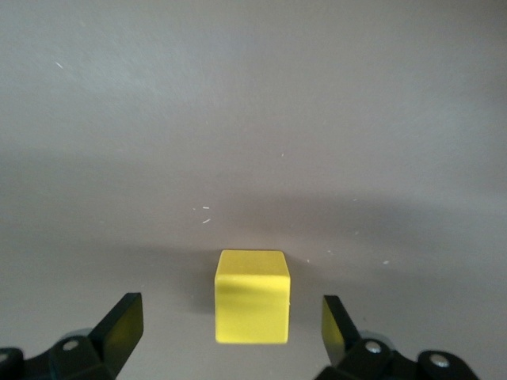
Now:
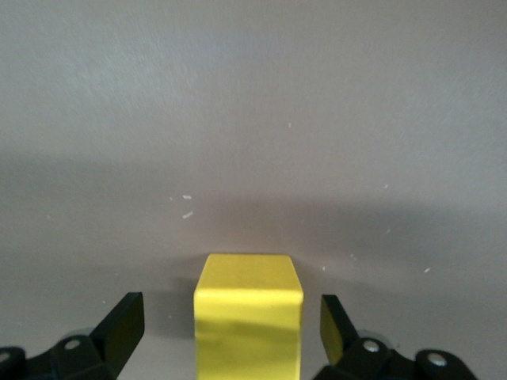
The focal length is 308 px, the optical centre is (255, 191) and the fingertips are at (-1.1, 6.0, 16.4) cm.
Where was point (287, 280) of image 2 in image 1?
[279, 269]
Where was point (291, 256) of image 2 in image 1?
[283, 251]
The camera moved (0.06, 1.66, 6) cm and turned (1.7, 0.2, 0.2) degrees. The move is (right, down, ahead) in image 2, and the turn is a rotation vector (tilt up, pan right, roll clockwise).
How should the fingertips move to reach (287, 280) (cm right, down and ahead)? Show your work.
Same point in image 1: (279, 269)
Lens distortion: small
Without the rotation = (279, 269) rotated by (-1.7, -0.2, -0.2) degrees = (278, 279)
Parallax in x = 278 - 287 = -9 px, too small to triangulate
Depth ≈ 15.3 cm
Right of the camera = (x - centre x) · depth / focal length = (287 - 255) · 15.3 / 308 = 1.6 cm
Down from the camera = (y - centre y) · depth / focal length = (280 - 191) · 15.3 / 308 = 4.4 cm
Offset = (right, down, depth) - fingertips = (1.6, 4.4, 15.3) - (-1.1, 6.0, 16.4) = (2.7, -1.6, -1.1) cm
Between the fingers? maybe
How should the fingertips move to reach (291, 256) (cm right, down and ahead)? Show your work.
Same point in image 1: (283, 251)
Lens distortion: small
Without the rotation = (283, 251) rotated by (-1.7, -0.2, -0.2) degrees = (282, 260)
Parallax in x = 282 - 291 = -9 px, too small to triangulate
Depth ≈ 18.6 cm
Right of the camera = (x - centre x) · depth / focal length = (291 - 255) · 18.6 / 308 = 2.2 cm
Down from the camera = (y - centre y) · depth / focal length = (256 - 191) · 18.6 / 308 = 3.9 cm
Offset = (right, down, depth) - fingertips = (2.2, 3.9, 18.6) - (-1.1, 6.0, 16.4) = (3.3, -2.1, 2.2) cm
Between the fingers? no
